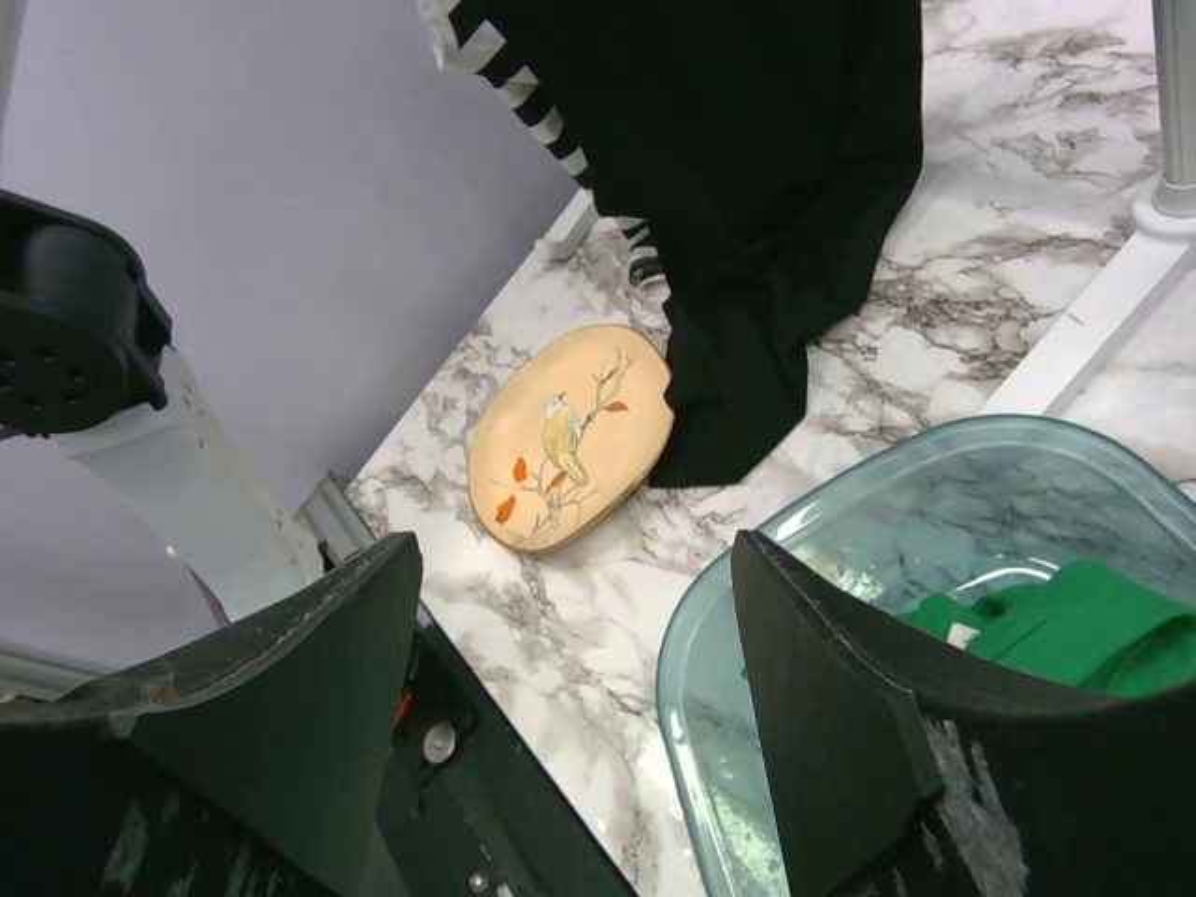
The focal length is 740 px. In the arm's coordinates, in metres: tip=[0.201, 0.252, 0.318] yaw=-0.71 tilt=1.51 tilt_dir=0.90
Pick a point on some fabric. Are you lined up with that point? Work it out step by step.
Fabric: pixel (1090, 626)
Spot straight below the gripper: (930, 798)
Gap right in the picture ~ 0.088 m
Gap up in the picture ~ 0.031 m
Picture right, in the arm's axes = (cos(yaw), sin(yaw)) = (cos(-0.71), sin(-0.71)) = (0.758, -0.652)
Picture up, in the arm's axes = (-sin(yaw), cos(yaw)) = (0.652, 0.758)
Move = gap right * picture right + gap up * picture up = 0.088 * (0.758, -0.652) + 0.031 * (0.652, 0.758) = (0.087, -0.034) m
New position = tip + move = (0.201, 0.252) + (0.087, -0.034) = (0.288, 0.218) m
Length of the move = sqrt(0.087**2 + (-0.034)**2) = 0.093 m
Lined up (within 0.02 m)? 0.093 >= 0.02, so no
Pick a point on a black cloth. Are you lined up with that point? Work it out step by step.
Black cloth: pixel (750, 126)
Spot straight below the gripper: (930, 798)
Gap right in the picture ~ 0.018 m, after correcting for the viewing angle (in raw pixels, the point is left of the landing spot)
Gap up in the picture ~ 0.377 m
Picture right, in the arm's axes = (cos(yaw), sin(yaw)) = (cos(-0.71), sin(-0.71)) = (0.758, -0.652)
Picture up, in the arm's axes = (-sin(yaw), cos(yaw)) = (0.652, 0.758)
Move = gap right * picture right + gap up * picture up = 0.018 * (0.758, -0.652) + 0.377 * (0.652, 0.758) = (0.259, 0.274) m
New position = tip + move = (0.201, 0.252) + (0.259, 0.274) = (0.460, 0.526) m
Length of the move = sqrt(0.259**2 + 0.274**2) = 0.377 m
Lined up (within 0.02 m)? 0.377 >= 0.02, so no
